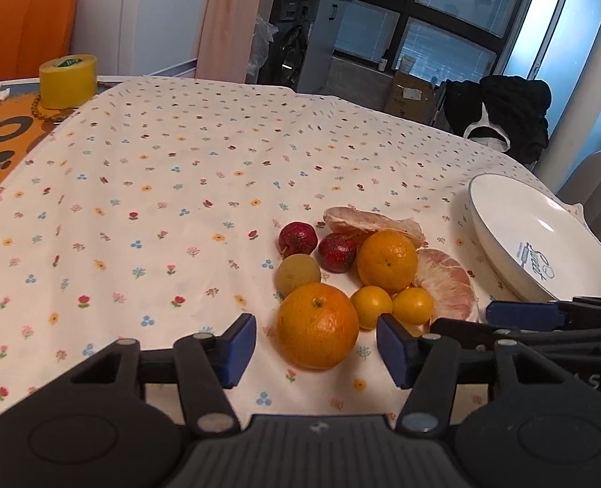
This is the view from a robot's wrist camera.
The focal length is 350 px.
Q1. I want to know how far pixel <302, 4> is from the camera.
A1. 59.1 in.

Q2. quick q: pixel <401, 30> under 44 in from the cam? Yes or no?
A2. No.

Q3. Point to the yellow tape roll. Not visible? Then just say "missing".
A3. <67, 81>

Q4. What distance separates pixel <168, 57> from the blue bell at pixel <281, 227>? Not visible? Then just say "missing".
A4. missing

